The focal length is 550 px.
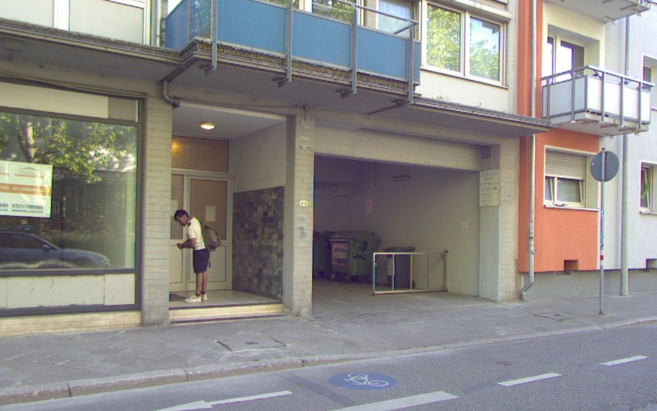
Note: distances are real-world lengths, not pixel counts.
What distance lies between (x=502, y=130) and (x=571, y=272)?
4.19 metres

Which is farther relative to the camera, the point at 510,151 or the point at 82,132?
the point at 510,151

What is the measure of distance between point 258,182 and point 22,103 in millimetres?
4390

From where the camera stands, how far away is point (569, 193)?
1455cm

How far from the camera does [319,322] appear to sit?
28.6 ft

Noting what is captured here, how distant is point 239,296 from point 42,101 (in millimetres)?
4508

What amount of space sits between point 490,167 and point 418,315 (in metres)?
4.30

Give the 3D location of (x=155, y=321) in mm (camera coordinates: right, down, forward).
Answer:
(-2608, 1679, 8013)

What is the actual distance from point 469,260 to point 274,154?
19.0ft

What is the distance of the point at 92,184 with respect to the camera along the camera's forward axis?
431 inches

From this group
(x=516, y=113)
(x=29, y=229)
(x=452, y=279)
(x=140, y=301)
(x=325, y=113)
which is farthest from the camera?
(x=29, y=229)

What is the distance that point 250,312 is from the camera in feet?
29.2

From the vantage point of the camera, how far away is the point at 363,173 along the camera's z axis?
16594 mm

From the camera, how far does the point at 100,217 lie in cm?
978

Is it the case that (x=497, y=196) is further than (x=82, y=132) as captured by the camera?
Yes

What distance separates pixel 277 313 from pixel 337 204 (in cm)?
877

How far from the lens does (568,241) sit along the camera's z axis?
13548 millimetres

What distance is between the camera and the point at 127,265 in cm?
787

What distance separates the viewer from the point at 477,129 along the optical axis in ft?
39.6

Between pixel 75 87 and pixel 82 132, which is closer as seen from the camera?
pixel 75 87

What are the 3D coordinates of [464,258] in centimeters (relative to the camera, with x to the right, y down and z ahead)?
(323, 122, 1324)

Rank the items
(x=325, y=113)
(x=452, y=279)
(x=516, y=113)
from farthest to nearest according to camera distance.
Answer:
1. (x=452, y=279)
2. (x=516, y=113)
3. (x=325, y=113)

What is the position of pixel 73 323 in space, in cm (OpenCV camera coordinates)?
(-358, 159, 740)
